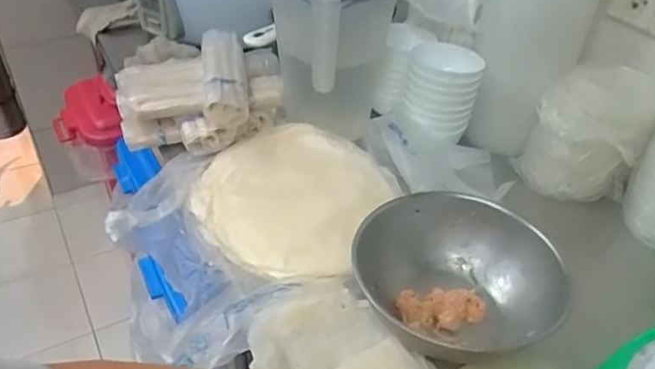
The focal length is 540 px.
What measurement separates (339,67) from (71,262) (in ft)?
5.049

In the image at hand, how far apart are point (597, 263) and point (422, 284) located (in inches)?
12.52

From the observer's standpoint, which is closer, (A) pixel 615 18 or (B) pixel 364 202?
(B) pixel 364 202

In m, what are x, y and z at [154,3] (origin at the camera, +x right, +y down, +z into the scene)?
(-0.328, -0.344, 1.037)

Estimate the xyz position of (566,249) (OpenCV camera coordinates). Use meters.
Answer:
(0.365, 0.099, 0.834)

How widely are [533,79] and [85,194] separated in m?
1.773

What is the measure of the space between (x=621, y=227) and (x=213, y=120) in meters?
0.611

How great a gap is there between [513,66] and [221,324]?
0.572 m

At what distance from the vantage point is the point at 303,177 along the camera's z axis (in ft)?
2.497

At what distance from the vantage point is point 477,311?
1.991 feet

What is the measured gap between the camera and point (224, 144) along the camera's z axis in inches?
31.81

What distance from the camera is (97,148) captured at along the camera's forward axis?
56.15 inches

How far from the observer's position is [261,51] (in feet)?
2.947

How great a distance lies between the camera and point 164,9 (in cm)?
98.8

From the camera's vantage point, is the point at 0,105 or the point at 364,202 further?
the point at 0,105

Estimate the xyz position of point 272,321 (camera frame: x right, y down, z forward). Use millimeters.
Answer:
(-59, 146, 578)

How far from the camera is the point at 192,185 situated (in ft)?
2.419

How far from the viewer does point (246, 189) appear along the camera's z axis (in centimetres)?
73.5

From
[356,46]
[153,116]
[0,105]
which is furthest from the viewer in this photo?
[0,105]

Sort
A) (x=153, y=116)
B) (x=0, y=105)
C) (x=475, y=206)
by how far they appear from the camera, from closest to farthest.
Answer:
(x=475, y=206) → (x=153, y=116) → (x=0, y=105)

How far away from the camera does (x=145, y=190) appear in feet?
2.469

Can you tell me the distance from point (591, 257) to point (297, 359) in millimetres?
504

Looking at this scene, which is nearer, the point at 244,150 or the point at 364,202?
the point at 364,202
